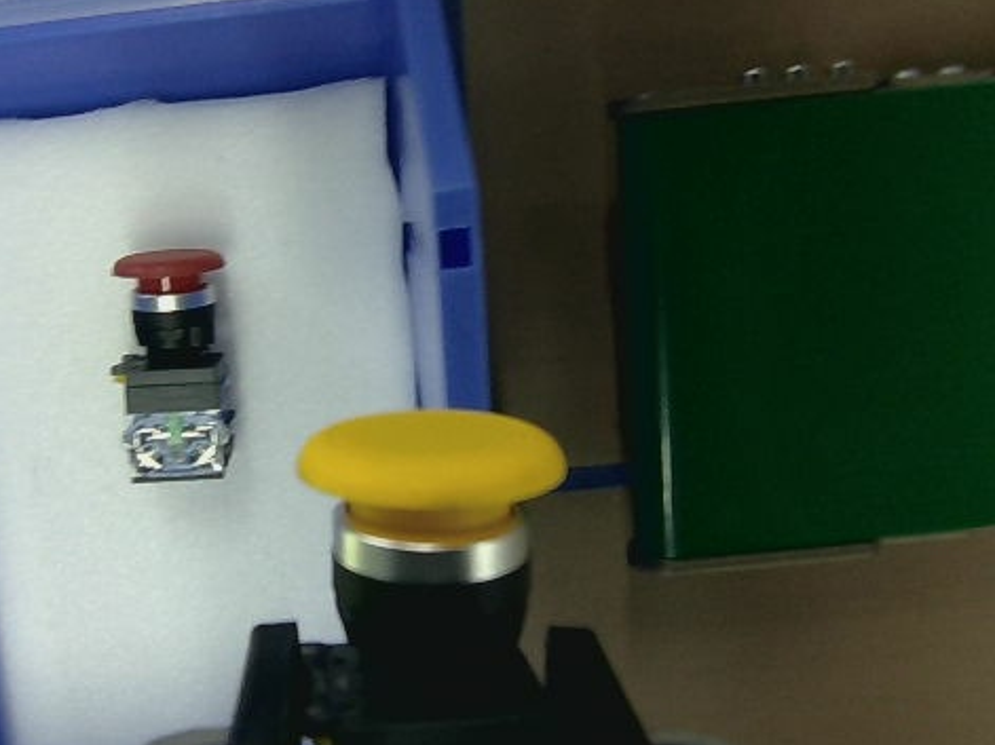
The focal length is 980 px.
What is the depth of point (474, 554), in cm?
14.0
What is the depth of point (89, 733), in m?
0.373
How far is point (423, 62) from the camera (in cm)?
28.5
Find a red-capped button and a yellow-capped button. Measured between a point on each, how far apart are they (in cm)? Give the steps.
Red-capped button: at (170, 273), depth ≈ 33.5 cm
Yellow-capped button: at (436, 473), depth ≈ 14.4 cm
Gap across the image ≈ 8.7 cm
Depth gap = 33.5 - 14.4 = 19.1 cm
Straight-line distance = √(gap across the image² + depth gap²) = √(8.7² + 19.1²) = 21.0 cm
